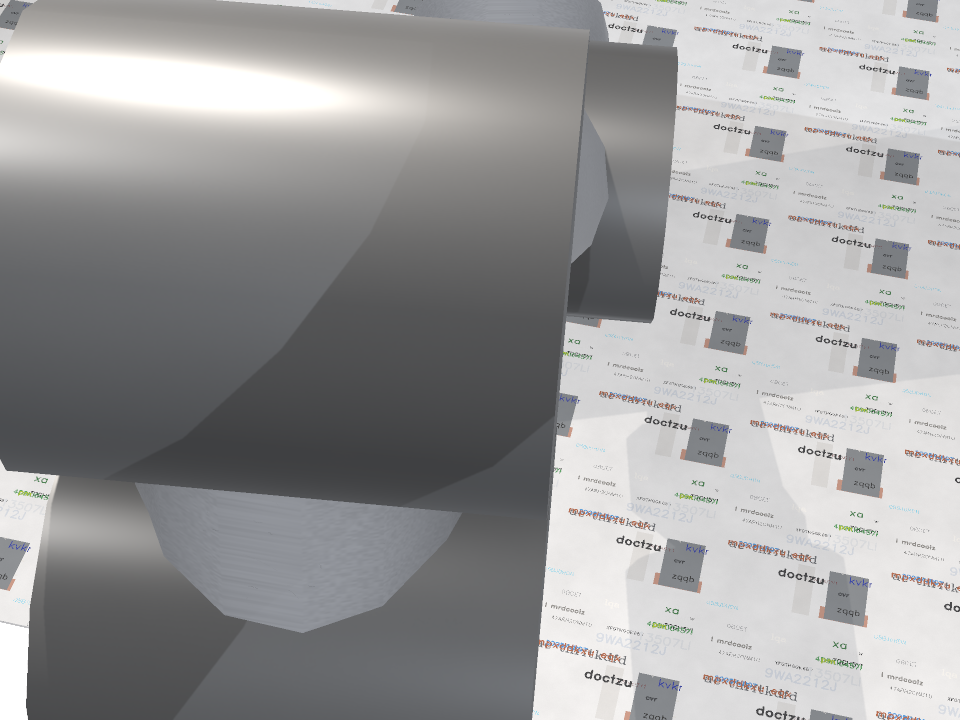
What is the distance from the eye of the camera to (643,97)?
0.651 metres

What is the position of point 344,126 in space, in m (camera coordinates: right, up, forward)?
(-0.025, 0.043, 0.347)

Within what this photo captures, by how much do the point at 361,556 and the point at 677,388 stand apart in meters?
1.477

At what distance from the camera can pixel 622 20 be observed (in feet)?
7.388

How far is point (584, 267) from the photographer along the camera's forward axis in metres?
0.659

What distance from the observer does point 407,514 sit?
39.5 centimetres

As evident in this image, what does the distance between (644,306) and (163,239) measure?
35.0cm

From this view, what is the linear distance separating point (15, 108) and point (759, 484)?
1479mm

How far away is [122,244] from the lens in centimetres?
34.4

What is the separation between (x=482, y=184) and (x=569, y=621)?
4.437 feet

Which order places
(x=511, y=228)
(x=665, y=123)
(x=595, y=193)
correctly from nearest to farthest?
(x=511, y=228)
(x=595, y=193)
(x=665, y=123)

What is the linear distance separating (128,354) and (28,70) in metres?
0.057

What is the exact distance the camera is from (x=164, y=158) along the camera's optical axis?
0.346m

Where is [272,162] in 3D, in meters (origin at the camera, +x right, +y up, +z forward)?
(-0.038, 0.036, 0.345)

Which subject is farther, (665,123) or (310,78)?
(665,123)

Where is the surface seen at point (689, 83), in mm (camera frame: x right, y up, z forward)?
(243, 321, 2175)

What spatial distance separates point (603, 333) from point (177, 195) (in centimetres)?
157.1

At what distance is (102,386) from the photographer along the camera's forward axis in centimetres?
35.4

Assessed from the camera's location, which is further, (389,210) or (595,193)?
(595,193)

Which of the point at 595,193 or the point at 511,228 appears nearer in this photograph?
the point at 511,228

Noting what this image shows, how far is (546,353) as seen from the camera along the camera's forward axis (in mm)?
342

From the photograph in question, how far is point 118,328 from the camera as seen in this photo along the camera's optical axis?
1.137 feet

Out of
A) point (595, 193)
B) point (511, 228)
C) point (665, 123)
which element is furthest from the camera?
point (665, 123)
